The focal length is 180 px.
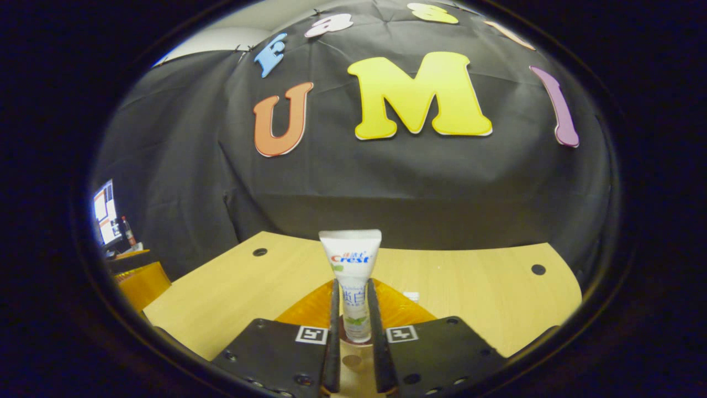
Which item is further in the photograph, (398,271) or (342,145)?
(342,145)

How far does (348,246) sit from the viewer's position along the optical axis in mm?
123

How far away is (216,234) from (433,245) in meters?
0.81

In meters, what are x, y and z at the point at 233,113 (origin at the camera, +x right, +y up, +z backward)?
(-0.579, 0.494, -0.587)

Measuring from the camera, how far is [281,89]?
0.49 metres

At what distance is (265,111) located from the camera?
1.747 feet

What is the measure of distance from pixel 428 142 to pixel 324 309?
0.41 meters

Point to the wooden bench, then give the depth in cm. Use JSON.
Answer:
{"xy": [486, 298], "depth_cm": 23.0}

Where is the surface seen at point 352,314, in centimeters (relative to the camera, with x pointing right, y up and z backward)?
(-0.2, -11.1, -12.8)

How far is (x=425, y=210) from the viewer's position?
41.0 cm

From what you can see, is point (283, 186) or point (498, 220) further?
point (283, 186)

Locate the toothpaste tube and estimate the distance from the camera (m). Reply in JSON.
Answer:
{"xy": [352, 277], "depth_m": 0.128}

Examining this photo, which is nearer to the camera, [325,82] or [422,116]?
[422,116]

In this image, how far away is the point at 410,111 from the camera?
368 millimetres

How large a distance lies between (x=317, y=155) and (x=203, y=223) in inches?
21.83

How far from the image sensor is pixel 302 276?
15.28 inches

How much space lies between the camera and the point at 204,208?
0.53m

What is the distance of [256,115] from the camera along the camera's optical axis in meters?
0.56

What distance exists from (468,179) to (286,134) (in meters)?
0.55
